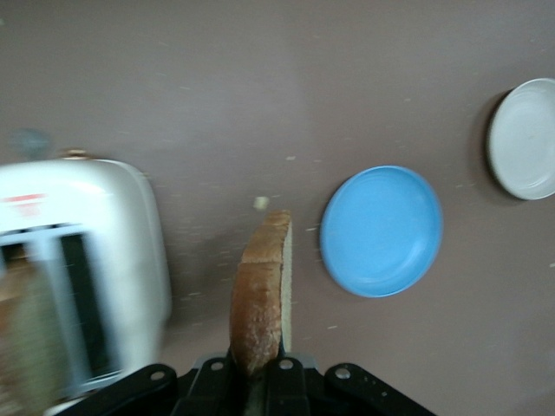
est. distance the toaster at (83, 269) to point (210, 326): 22.6 cm
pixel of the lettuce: Not found
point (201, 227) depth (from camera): 45.2 cm
